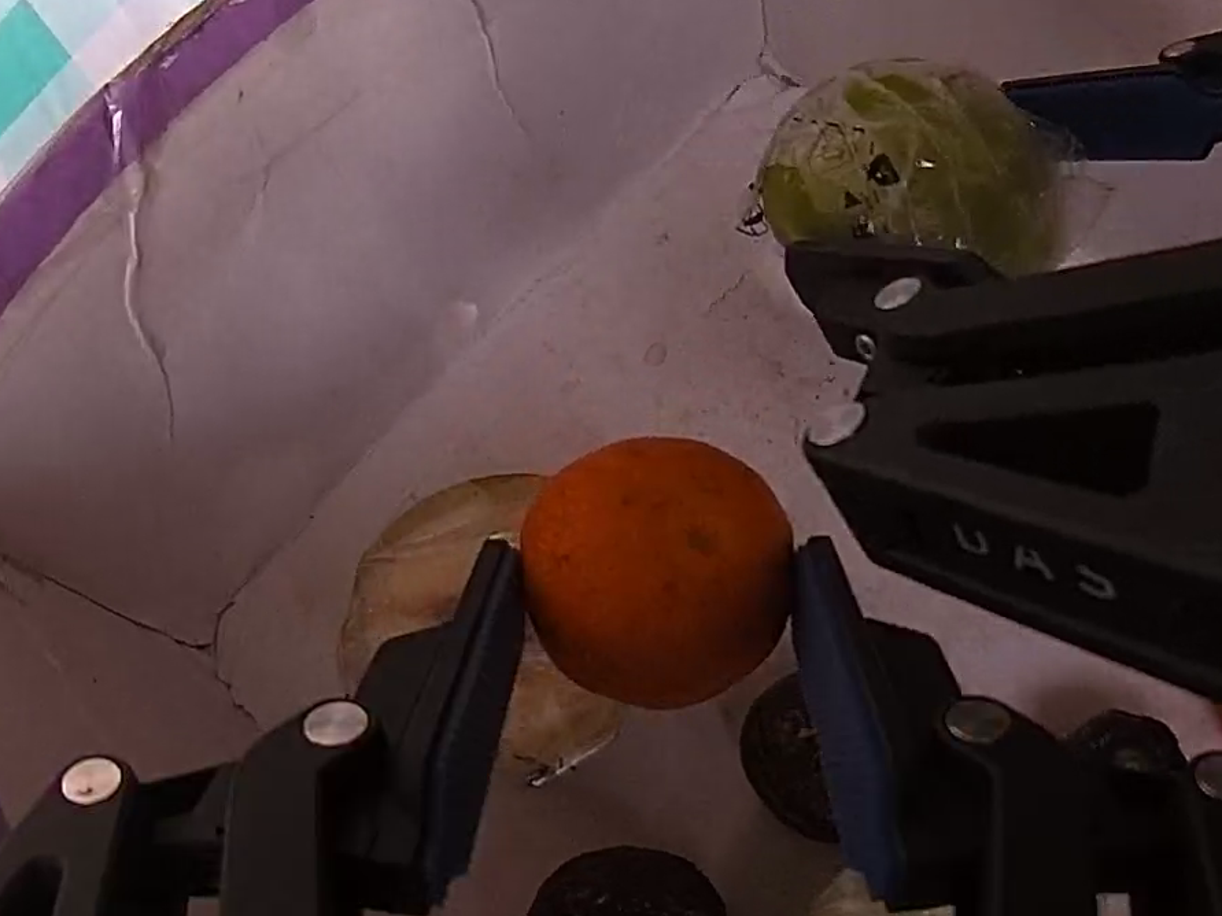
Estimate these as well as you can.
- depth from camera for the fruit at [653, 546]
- approximately 0.110m
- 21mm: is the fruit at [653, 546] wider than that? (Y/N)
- Y
